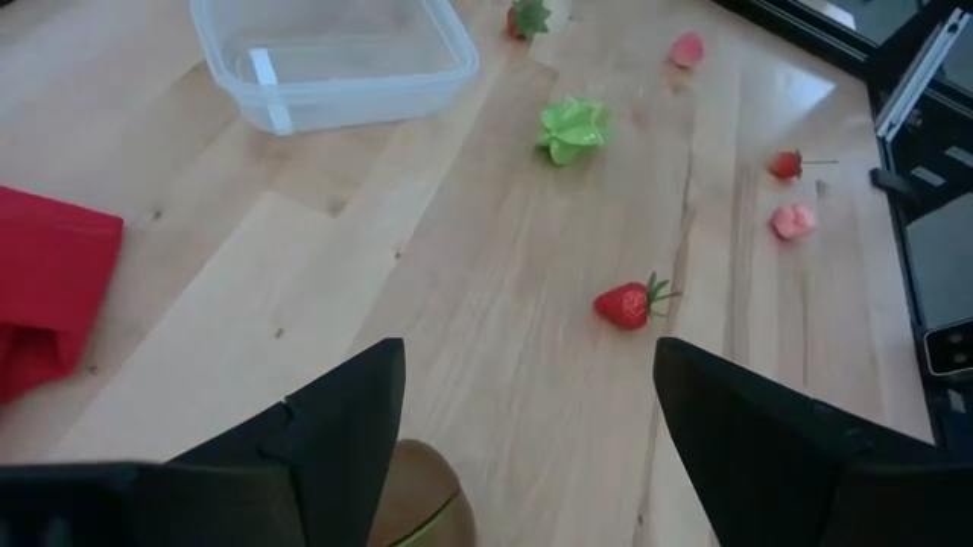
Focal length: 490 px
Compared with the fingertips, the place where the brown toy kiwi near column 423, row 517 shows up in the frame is lower.
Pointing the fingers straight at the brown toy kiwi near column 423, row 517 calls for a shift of 38 millimeters left and 109 millimeters down.
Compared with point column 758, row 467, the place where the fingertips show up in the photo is higher.
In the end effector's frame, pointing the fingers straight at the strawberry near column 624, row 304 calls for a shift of 76 millimeters right and 69 millimeters down.
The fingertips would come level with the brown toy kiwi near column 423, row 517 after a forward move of 62 millimeters.
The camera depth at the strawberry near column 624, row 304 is 319 millimeters.
